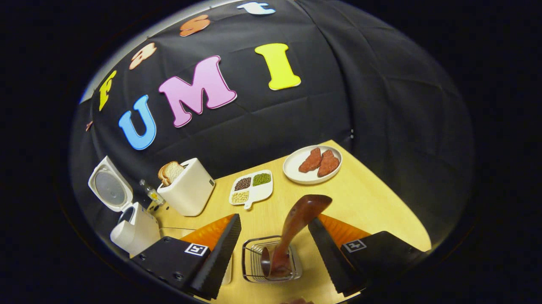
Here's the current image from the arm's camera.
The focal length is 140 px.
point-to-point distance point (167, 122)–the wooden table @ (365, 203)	33 inches
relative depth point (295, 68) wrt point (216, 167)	-5 inches
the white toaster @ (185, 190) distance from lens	14 inches
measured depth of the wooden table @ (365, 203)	9 inches
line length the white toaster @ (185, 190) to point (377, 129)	36 inches
